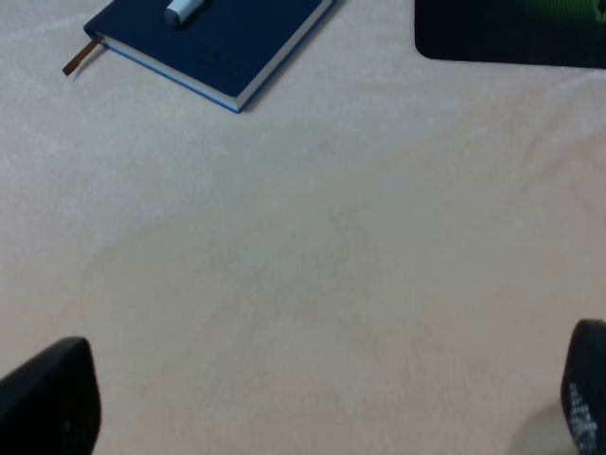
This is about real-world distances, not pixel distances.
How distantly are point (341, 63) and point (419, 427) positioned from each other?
28.0cm

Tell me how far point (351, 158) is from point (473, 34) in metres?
0.161

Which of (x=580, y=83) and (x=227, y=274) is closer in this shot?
(x=227, y=274)

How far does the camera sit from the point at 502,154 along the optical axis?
1.371ft

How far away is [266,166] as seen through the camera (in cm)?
41.2

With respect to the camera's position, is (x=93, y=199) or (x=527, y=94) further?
(x=527, y=94)

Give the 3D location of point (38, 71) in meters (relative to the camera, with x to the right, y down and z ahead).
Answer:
(-0.205, -0.119, 0.454)

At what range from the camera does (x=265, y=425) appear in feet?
1.062

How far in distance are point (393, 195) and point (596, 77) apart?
7.79 inches

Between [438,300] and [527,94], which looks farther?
[527,94]

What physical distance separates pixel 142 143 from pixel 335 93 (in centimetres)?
15.1

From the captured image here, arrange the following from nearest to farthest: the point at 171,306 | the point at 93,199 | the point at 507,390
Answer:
the point at 507,390, the point at 171,306, the point at 93,199

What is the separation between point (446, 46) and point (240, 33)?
16.6 cm

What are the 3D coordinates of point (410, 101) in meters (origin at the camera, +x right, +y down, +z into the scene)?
(0.083, -0.094, 0.443)

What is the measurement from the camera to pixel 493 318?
0.355 m

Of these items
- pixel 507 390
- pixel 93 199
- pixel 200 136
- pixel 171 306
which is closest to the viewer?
pixel 507 390

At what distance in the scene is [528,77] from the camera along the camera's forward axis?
0.454 meters

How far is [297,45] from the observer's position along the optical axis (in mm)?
470

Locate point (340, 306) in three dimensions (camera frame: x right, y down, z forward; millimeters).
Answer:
(24, 51, 359)

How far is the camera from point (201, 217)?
1.279 feet

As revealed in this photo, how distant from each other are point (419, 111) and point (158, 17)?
0.223 metres

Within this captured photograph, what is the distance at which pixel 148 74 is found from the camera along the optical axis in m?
0.454

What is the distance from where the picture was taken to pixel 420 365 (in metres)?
0.341
